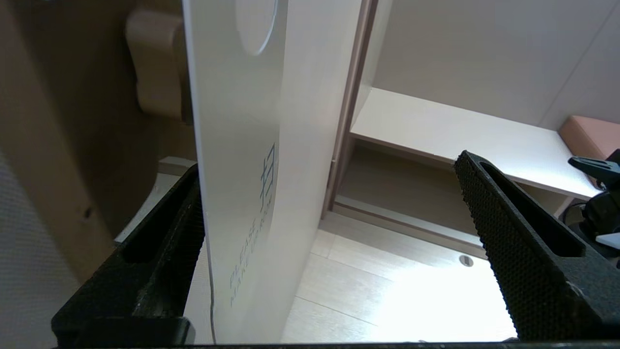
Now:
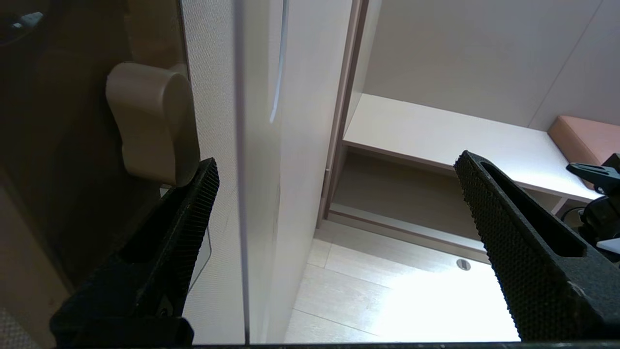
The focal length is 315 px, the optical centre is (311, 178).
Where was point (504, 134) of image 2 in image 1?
[513, 132]
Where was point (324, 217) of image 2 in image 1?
[329, 208]
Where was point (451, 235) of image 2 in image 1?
[455, 231]
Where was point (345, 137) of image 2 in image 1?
[352, 130]
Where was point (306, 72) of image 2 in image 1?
[313, 61]
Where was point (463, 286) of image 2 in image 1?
[464, 282]
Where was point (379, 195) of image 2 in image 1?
[385, 189]
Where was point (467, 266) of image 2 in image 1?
[469, 263]
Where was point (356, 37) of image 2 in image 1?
[366, 30]
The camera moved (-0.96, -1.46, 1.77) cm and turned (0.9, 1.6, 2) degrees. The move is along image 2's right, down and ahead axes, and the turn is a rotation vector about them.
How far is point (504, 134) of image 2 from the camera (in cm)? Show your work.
Same point in image 1: (513, 132)
Lens distortion: small
Corrected for the turn = (513, 132) rotated by (-0.9, -1.6, -2) degrees = (499, 131)
Parallax in x = 499 - 504 = -5 px, too small to triangulate
Depth ≈ 129.1 cm
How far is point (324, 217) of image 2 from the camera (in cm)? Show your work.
Same point in image 1: (329, 208)
Lens distortion: small
Corrected for the turn = (329, 208) rotated by (-0.9, -1.6, -2) degrees = (321, 212)
Parallax in y = 212 - 217 = -5 px, too small to triangulate
Depth ≈ 135.4 cm
